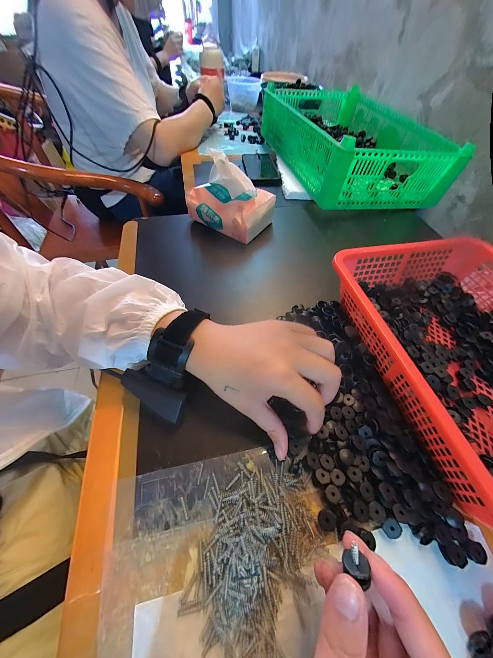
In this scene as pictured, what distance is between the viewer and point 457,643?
6.01 inches

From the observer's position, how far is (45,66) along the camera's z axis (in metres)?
0.509

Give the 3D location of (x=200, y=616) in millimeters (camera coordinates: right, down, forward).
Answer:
(-32, 196, 153)

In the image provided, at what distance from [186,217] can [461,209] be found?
60.1 cm

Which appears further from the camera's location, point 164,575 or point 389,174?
point 389,174

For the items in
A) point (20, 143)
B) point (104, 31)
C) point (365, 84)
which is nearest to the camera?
point (104, 31)

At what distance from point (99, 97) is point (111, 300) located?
0.610m

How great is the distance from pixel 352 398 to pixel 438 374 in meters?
0.099

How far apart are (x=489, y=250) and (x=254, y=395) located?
362mm

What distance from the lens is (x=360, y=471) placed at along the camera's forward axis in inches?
7.85

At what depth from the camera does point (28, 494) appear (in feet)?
0.889

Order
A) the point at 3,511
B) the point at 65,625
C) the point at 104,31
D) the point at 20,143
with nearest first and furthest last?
the point at 65,625 < the point at 3,511 < the point at 104,31 < the point at 20,143

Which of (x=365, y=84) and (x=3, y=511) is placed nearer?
(x=3, y=511)

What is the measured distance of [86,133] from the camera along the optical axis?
601mm

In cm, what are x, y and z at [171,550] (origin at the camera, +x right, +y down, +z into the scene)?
(-5.8, 17.0, 17.3)

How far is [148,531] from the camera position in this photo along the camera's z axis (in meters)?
0.177

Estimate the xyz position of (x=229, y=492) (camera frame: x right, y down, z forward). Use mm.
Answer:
(-14, 142, 194)

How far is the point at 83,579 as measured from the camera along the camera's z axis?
0.525 feet

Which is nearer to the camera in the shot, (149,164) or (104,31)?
(104,31)

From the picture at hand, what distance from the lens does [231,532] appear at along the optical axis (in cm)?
17.4

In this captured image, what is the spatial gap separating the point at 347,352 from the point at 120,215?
93.6 cm

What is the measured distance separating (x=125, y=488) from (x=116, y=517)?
19mm

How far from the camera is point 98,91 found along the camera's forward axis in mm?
501
